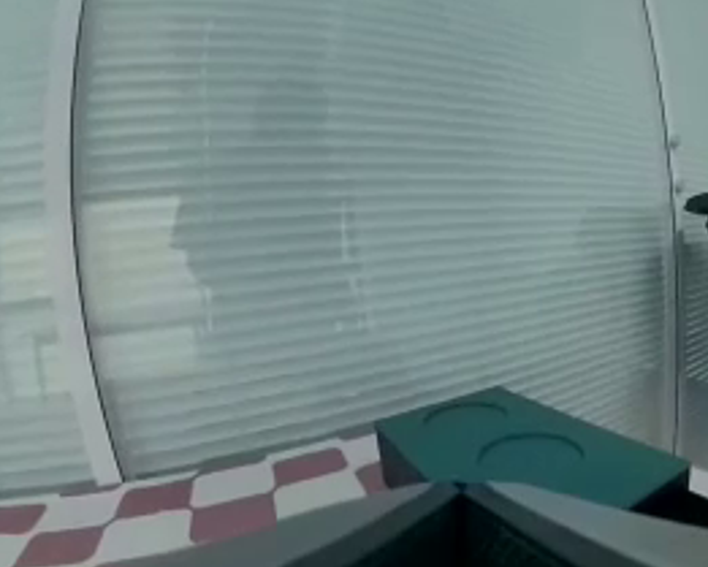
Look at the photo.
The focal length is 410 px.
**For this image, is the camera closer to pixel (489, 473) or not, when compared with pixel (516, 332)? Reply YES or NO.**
YES

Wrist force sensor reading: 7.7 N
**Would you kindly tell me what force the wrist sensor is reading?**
The wrist force sensor is reading 7.7 N.

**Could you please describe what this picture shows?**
A gripper's wrist camera looks over a red and white checkered surface with a dark teal box-like object on it, in front of a translucent panel with horizontal stripes and faint reflections.

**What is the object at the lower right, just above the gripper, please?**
A teal box-like object with circular markings on top

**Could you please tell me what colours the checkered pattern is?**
The checkered pattern is red and white.

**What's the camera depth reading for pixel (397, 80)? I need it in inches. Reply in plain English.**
About 20.7 inches.

